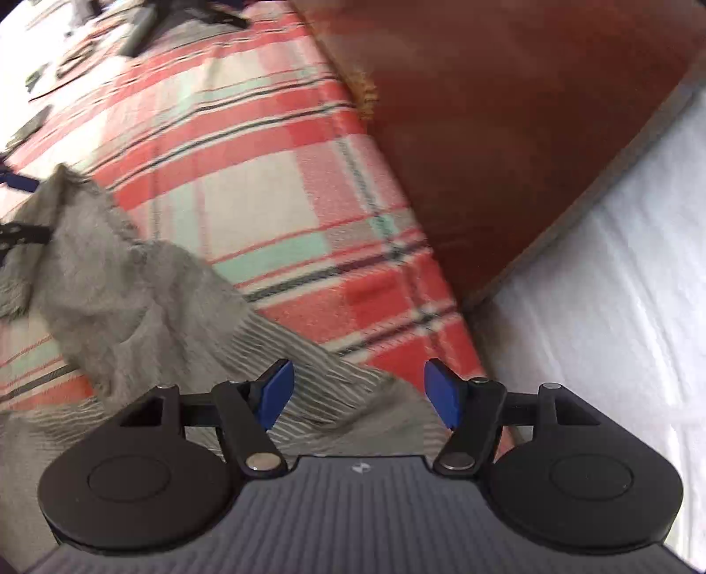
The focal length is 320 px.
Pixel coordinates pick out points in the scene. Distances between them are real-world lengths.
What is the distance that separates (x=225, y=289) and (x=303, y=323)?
0.174 feet

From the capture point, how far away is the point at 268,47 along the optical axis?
0.279 m

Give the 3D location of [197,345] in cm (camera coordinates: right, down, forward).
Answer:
(-9.4, 2.7, 17.9)

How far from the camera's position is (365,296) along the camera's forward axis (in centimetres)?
19.0

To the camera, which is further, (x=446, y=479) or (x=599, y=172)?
(x=599, y=172)

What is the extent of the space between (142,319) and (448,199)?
20.1 centimetres

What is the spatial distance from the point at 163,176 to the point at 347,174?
0.145 meters

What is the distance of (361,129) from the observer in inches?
9.26

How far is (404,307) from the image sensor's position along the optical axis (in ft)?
0.622

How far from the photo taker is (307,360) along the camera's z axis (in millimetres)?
177

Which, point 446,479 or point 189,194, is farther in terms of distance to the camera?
point 189,194

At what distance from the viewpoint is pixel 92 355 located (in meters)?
0.168

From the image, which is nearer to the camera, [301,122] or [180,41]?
[301,122]

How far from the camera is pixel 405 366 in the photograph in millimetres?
179

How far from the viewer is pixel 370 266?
196 millimetres

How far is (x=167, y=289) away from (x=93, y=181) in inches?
6.21

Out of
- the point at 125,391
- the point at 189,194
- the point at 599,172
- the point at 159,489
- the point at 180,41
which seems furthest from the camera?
the point at 180,41

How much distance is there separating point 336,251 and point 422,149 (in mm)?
83

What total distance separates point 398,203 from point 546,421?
17.1cm

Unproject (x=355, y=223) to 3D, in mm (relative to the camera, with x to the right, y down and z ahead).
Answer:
(-1, -47, 205)

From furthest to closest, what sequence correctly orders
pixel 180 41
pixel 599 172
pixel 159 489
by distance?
pixel 180 41, pixel 599 172, pixel 159 489

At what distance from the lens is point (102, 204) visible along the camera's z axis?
210mm

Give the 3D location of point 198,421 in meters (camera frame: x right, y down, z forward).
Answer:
(-0.046, 0.035, 0.083)
